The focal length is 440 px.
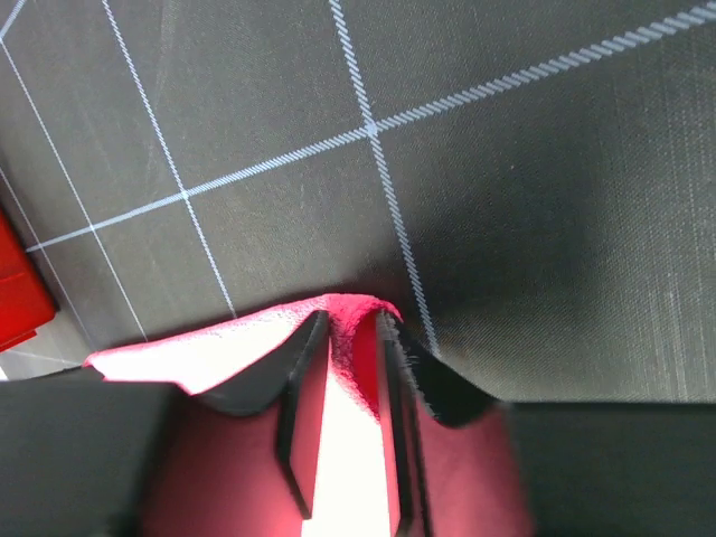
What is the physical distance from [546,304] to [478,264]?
2.1cm

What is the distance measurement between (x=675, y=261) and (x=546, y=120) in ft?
0.14

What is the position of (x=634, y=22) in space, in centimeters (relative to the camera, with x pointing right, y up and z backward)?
(5.2, 4.7, -8.3)

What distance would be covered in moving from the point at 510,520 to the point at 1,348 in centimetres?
44.7

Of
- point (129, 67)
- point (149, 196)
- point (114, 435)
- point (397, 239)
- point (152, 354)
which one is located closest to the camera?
point (114, 435)

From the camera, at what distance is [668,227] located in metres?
0.09

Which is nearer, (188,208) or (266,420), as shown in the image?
(266,420)

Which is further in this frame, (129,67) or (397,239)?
(129,67)

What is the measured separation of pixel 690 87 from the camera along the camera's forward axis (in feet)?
0.27

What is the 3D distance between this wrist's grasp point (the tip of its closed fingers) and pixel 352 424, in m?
0.04

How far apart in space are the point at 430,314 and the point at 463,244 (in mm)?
28

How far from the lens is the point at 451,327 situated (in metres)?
0.14

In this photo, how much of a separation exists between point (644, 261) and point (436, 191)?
0.173 feet

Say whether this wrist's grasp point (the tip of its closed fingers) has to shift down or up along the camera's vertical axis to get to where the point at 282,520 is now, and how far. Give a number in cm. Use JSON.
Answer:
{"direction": "down", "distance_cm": 2.8}

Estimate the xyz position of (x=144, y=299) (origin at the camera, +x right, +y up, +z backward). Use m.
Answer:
(-0.127, -0.018, -0.258)

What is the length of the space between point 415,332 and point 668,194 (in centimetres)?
8.1

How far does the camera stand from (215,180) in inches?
6.88

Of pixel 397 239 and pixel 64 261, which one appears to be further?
pixel 64 261

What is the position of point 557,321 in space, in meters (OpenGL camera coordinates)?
(0.053, -0.014, -0.116)

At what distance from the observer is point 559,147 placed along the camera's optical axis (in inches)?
3.89

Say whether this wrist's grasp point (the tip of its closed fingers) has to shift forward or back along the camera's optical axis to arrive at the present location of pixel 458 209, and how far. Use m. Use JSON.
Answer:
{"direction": "back", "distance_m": 0.030}

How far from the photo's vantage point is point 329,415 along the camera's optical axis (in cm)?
17.1

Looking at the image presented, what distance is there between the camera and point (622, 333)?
0.11m

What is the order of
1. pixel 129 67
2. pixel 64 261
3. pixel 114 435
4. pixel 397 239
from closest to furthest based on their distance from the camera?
pixel 114 435 < pixel 397 239 < pixel 129 67 < pixel 64 261

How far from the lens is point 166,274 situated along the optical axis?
23.0cm

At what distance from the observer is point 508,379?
0.434ft

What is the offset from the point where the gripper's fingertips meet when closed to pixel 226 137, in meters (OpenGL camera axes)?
(-0.046, 0.066, -0.011)
